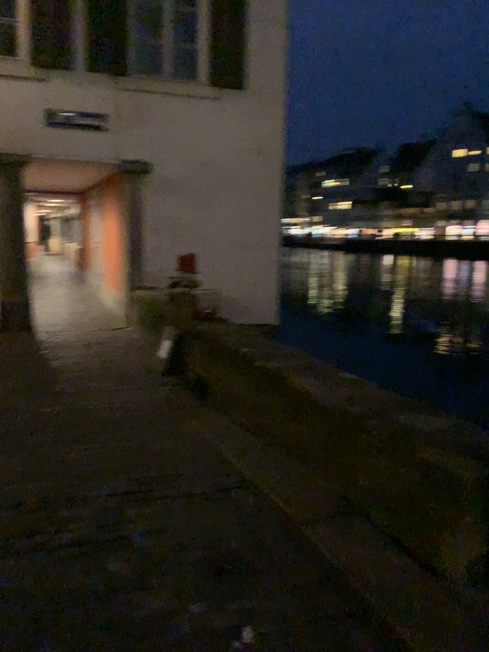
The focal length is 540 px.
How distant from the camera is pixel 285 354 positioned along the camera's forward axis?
150 inches

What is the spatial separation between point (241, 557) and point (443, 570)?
0.82m

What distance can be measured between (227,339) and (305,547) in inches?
90.1

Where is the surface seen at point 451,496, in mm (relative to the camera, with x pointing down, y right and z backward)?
(695, 810, -2102)

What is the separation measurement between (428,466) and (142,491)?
1510 millimetres

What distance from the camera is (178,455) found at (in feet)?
11.2

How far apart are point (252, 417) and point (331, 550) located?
1623 mm

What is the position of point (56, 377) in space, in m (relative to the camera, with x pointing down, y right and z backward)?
(0.54, -1.73, -4.97)

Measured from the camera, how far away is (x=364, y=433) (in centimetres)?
262

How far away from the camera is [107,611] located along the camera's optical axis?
193 cm

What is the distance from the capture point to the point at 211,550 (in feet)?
7.82

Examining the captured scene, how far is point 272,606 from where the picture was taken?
2.03 m

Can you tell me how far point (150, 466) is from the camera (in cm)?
324

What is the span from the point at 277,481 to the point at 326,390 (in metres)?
0.58

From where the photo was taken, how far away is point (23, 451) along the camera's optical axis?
131 inches

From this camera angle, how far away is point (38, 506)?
2.66 m

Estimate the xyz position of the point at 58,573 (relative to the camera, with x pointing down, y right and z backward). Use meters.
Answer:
(1.01, -0.73, -2.13)
